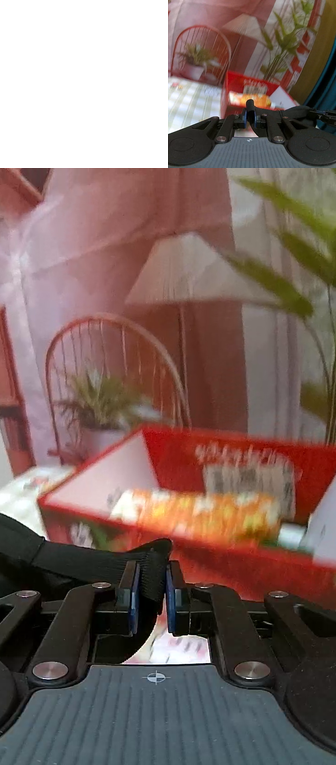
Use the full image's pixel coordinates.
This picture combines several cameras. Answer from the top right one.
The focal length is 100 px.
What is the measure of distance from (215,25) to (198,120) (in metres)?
0.470

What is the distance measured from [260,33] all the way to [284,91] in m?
0.342

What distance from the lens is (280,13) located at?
1.448 ft

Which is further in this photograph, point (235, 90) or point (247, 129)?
point (235, 90)

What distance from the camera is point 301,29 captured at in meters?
0.501

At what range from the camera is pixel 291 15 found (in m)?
0.449

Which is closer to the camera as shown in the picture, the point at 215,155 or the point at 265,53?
the point at 215,155

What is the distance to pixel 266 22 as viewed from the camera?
1.522ft

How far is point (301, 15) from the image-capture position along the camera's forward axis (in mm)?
450

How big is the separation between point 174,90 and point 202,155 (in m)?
0.442

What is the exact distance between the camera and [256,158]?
4.2 cm

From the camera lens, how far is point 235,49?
1.684 feet

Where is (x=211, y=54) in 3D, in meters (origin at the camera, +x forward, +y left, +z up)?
(0.496, 0.228, 0.171)

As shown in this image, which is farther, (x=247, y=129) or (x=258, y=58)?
(x=258, y=58)

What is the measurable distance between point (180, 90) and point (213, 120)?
0.410 m

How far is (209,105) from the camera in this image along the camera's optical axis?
36.9 cm

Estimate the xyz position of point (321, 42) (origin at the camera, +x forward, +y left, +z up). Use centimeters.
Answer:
(56.8, -55.3, 33.2)

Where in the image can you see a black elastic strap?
(251, 113)
